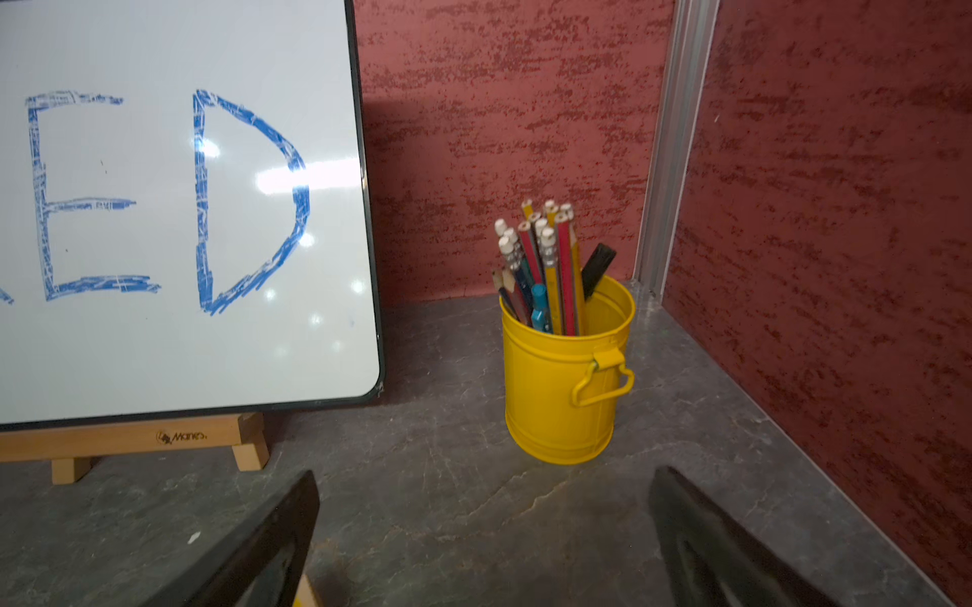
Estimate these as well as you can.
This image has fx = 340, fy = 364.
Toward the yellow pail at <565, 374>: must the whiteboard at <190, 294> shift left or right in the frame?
right
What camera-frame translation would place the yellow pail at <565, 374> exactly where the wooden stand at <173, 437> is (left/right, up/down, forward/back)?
left 27.7 centimeters, down 4.9 centimeters, forward 2.7 centimeters
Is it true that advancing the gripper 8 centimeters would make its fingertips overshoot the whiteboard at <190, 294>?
no
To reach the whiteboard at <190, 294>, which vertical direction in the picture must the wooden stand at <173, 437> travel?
up
